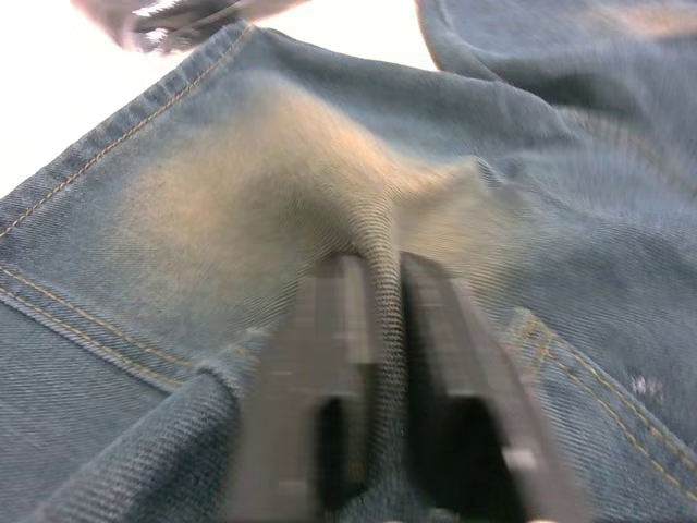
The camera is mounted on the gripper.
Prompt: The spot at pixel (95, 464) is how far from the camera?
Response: 5.8 cm

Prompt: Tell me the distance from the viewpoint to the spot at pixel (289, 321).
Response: 6.5 cm

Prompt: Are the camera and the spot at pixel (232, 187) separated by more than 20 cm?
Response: no

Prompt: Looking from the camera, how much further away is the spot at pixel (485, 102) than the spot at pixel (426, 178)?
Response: 2.3 cm

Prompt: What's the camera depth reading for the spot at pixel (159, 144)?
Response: 12.8 cm

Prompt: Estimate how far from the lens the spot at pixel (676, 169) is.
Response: 12.4 cm

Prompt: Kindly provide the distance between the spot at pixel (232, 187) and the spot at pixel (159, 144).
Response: 3.3 cm

